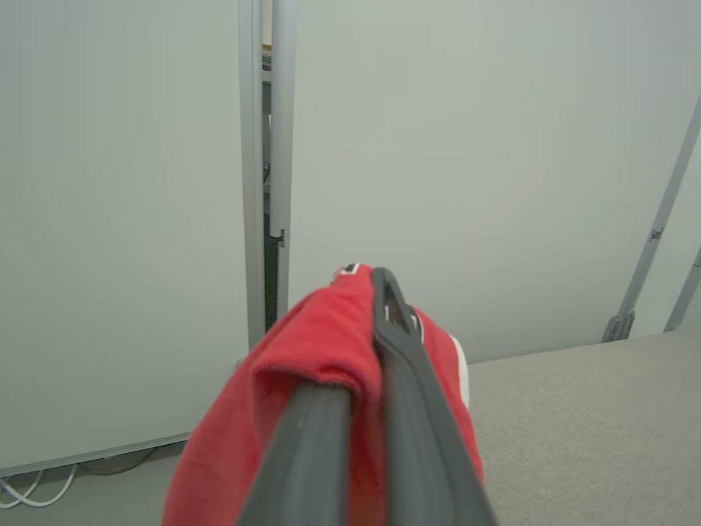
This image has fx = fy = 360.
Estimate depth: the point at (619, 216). 880 millimeters
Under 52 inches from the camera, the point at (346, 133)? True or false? True
